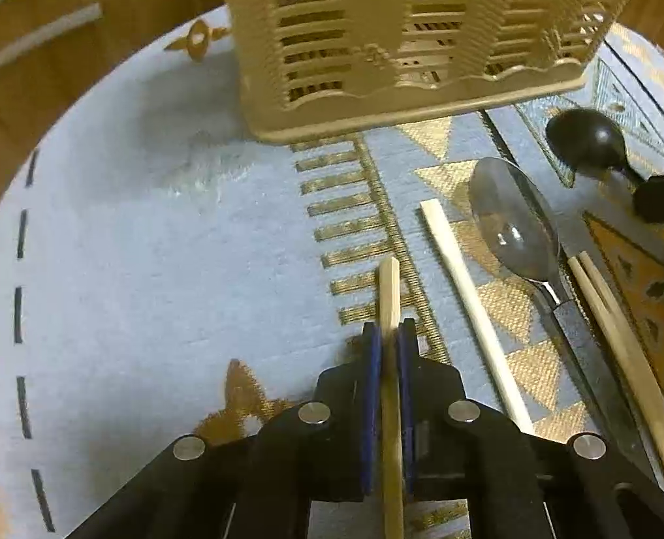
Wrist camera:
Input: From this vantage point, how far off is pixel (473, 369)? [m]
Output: 0.129
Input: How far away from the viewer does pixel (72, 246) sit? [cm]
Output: 15.4
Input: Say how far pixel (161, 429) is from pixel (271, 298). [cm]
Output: 6.3
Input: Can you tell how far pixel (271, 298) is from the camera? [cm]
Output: 14.2
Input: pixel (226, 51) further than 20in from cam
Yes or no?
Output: No
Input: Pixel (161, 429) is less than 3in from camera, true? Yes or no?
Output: No
